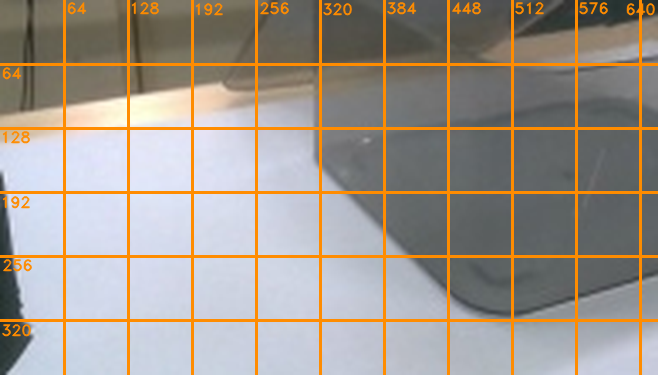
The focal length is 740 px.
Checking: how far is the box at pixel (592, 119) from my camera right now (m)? 0.251
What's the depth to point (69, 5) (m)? 1.408
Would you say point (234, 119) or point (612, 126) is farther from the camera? point (234, 119)
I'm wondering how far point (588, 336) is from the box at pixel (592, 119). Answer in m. 0.082
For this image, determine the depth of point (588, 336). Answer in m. 0.278
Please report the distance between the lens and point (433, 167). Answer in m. 0.288
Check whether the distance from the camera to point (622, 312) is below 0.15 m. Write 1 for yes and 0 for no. 0
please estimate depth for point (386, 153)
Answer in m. 0.320
